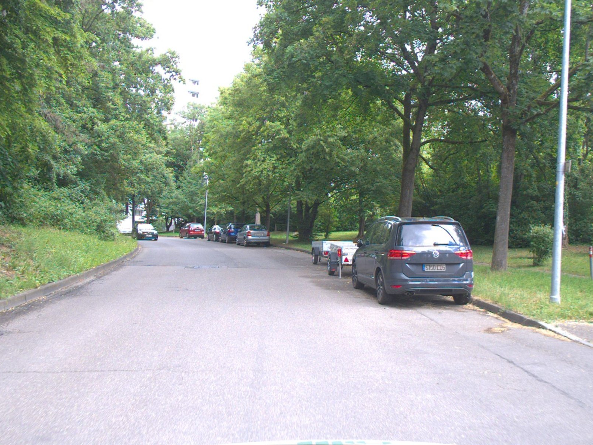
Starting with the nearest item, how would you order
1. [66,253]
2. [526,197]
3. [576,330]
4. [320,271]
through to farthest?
[576,330] → [66,253] → [320,271] → [526,197]

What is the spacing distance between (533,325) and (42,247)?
13.3 m

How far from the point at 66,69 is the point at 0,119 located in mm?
2523

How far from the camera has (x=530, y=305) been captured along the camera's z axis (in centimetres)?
999

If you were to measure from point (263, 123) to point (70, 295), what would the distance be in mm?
26498

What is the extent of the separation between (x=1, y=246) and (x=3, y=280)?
460 centimetres

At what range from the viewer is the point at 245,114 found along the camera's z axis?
1675 inches

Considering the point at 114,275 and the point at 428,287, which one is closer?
the point at 428,287

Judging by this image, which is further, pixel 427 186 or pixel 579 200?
pixel 427 186

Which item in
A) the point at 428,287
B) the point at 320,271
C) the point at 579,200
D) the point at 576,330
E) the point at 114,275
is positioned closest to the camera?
the point at 576,330

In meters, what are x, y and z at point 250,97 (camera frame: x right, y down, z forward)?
(-3.04, -7.87, 39.65)

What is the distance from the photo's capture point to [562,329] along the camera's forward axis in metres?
8.27

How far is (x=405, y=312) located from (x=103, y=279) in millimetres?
8854

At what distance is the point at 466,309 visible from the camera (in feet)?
35.3

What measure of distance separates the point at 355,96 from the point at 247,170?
12.3 meters

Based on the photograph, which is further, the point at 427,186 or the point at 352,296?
the point at 427,186

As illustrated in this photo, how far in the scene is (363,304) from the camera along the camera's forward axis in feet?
37.0

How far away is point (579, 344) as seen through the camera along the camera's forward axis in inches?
296

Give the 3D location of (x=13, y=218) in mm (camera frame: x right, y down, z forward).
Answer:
(-9050, -123, 19422)

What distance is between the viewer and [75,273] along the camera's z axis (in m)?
15.1

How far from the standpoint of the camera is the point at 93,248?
72.4 ft

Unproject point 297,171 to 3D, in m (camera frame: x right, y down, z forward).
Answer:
(0.07, -2.89, 35.80)

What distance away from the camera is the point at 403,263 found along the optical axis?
10.9 meters
